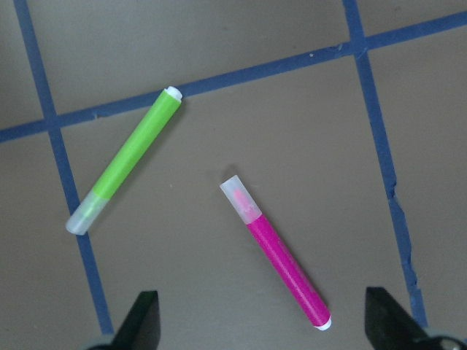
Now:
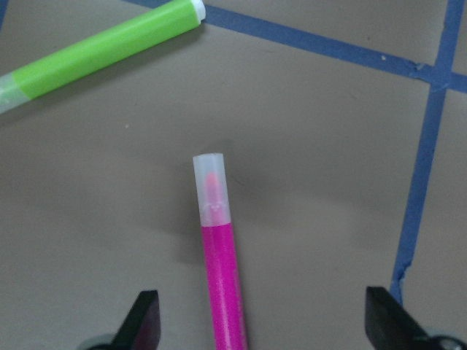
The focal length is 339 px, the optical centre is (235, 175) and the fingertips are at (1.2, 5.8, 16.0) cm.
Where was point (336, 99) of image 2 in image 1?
[292, 101]
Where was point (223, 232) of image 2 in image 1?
[260, 222]
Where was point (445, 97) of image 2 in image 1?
[368, 57]
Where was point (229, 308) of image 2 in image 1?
[286, 265]
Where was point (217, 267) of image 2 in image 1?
[267, 244]
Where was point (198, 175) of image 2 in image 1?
[228, 195]
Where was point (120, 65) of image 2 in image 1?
[149, 150]
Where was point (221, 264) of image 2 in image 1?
[268, 242]
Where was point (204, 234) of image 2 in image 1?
[249, 228]
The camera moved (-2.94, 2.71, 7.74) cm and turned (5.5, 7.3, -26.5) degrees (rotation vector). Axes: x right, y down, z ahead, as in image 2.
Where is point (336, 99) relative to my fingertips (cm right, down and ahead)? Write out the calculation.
Match in image 1: (292, 101)
Lens distortion: small
Without the rotation = (292, 101) rotated by (-5.5, -7.3, 26.5) degrees = (268, 157)
Parallax in x = 268 − 336 = -68 px
Pixels from centre = 268 − 235 = 33 px
Depth = (focal length × move right − pixels from centre × move ahead) ÷ parallax = (339 × (-2.94) − 33 × 7.74) ÷ (-68) = (-996.66 − 255.42) ÷ (-68) = -1252.08 ÷ (-68) = 18.4 cm
Right of the camera = (x − centre x) × depth ÷ focal length = (336 − 235) × 18.4 ÷ 339 = 5.5 cm
Down from the camera = (y − centre y) × depth ÷ focal length = (99 − 175) × 18.4 ÷ 339 = -4.1 cm
Offset = (right, down, depth) − fingertips = (5.5, -4.1, 18.4) − (1.2, 5.8, 16.0) = (4.3, -9.9, 2.4) cm
Between the fingers? no
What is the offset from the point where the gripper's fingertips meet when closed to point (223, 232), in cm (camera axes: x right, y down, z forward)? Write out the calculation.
Match in image 1: (260, 222)
Lens distortion: small
Without the rotation = (260, 222) rotated by (-5.5, -7.3, 26.5) degrees = (187, 251)
Parallax in x = 187 − 223 = -36 px
Pixels from centre = 187 − 235 = -48 px
Depth = (focal length × move right − pixels from centre × move ahead) ÷ parallax = (339 × (-2.94) − (-48) × 7.74) ÷ (-36) = (-996.66 − (-371.52)) ÷ (-36) = -625.14 ÷ (-36) = 17.4 cm
Right of the camera = (x − centre x) × depth ÷ focal length = (223 − 235) × 17.4 ÷ 339 = -0.6 cm
Down from the camera = (y − centre y) × depth ÷ focal length = (232 − 175) × 17.4 ÷ 339 = 2.9 cm
Offset = (right, down, depth) − fingertips = (-0.6, 2.9, 17.4) − (1.2, 5.8, 16.0) = (-1.8, -2.9, 1.4) cm
Between the fingers? no
